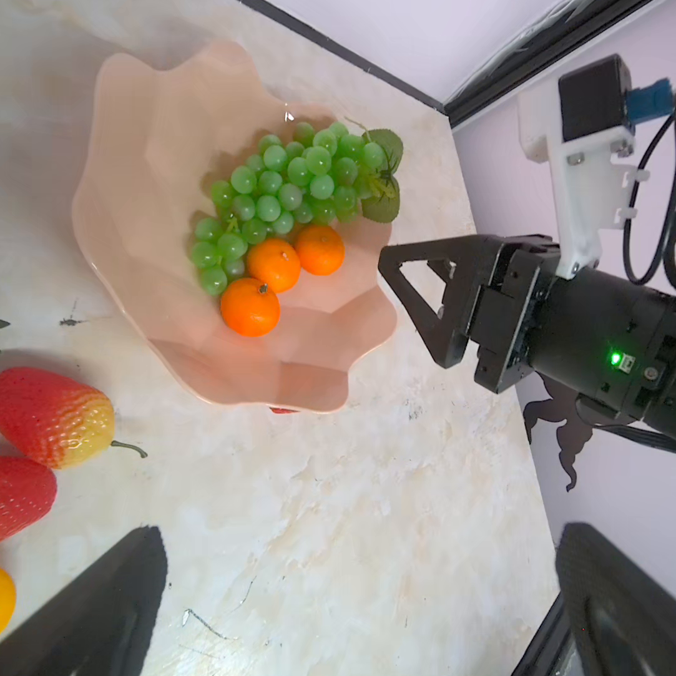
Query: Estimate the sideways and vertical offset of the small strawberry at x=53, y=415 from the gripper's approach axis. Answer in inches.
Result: left 5.8 in and down 1.8 in
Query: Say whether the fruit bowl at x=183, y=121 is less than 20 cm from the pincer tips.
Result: no
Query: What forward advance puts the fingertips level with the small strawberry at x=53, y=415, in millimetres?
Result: 100 mm
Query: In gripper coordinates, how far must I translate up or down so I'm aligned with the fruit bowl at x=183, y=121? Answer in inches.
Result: up 2.7 in
